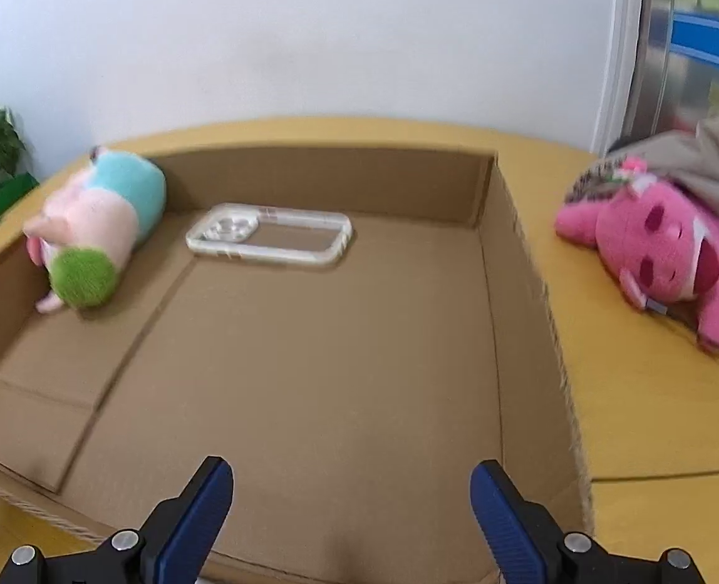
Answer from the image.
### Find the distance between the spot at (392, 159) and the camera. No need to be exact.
roughly 315 mm

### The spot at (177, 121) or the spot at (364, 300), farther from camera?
the spot at (177, 121)

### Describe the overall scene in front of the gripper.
A shallow, open cardboard box sits on a yellow wooden table in front of a pale wall. Inside it are a clear, light-rimmed phone case and a soft toy in pink, blue and green, while a bright pink soft toy lies on the table to the right. Two dark gripper fingers reach in from the bottom of the view.

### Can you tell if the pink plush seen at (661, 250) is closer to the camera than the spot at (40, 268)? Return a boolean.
true

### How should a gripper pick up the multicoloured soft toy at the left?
Open wide around its plump body and squeeze gently, since it is soft and will compress, then lift it clear of the nearby wall.

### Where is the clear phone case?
It is lying inside the open cardboard box, near the back wall of the box.

